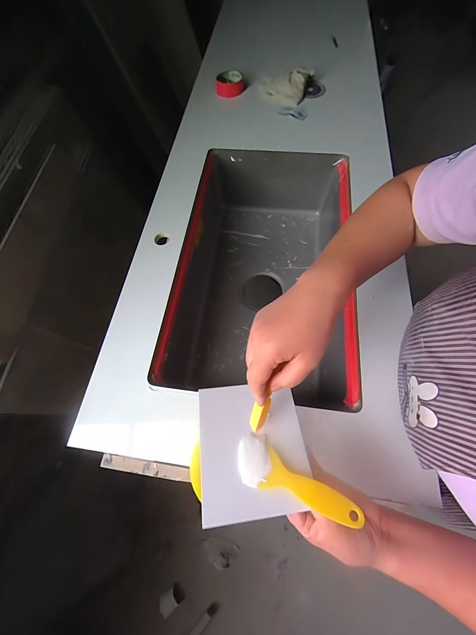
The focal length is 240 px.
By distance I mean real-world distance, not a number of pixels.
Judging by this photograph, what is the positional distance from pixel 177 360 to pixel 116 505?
76.3cm

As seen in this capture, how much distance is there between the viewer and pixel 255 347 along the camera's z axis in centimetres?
25.2

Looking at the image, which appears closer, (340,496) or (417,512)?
(340,496)

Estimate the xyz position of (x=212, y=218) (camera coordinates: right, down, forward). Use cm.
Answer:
(-8.5, -32.8, 79.3)

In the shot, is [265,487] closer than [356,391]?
Yes

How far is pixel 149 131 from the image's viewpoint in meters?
1.204

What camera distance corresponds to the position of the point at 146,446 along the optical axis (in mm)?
434

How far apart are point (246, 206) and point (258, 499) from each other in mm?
802

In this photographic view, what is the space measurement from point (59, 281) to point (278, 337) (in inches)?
28.66

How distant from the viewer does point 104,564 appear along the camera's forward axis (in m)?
0.909

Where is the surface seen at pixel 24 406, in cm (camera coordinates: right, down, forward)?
(-50.2, 20.8, 56.3)

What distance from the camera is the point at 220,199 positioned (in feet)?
2.617

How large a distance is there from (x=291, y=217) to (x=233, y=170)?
25.5 centimetres

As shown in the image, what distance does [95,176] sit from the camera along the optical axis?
0.814 meters

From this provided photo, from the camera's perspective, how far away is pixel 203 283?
2.432 feet

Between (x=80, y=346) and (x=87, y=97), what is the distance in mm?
1126

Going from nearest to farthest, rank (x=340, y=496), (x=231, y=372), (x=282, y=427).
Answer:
(x=340, y=496), (x=282, y=427), (x=231, y=372)

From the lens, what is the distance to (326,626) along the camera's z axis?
2.828 ft

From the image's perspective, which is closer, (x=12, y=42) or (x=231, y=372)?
(x=231, y=372)

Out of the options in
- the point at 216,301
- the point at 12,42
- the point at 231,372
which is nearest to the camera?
the point at 231,372

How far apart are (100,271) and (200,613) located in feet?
4.298

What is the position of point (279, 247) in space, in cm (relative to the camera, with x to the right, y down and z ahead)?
(13.6, -23.1, 79.1)

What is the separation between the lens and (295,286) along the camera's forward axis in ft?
0.888
